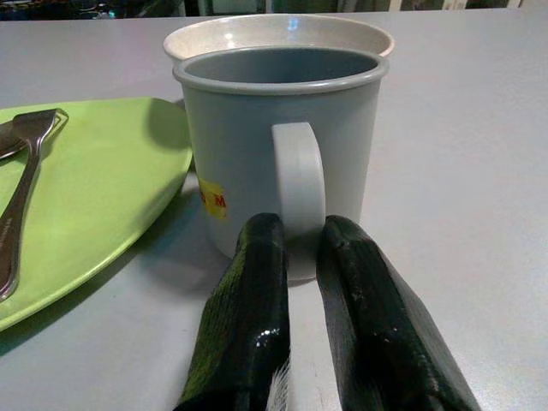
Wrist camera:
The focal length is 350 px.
### Estimate depth: the mug handle at x=299, y=183. Give it in mm. Leave out the unit.
89

### I'm trying to figure out if the spot at x=447, y=174 or the spot at x=233, y=303 is closer to the camera. Which?
spot at x=233, y=303

### How much is the distance from the spot at x=447, y=174 to the spot at x=130, y=314 in mm? Leave out the unit.
192

### Could you tell me how far apart the mug handle at x=299, y=183 and the spot at x=109, y=163 really are in mm? Leave out the unit.
175

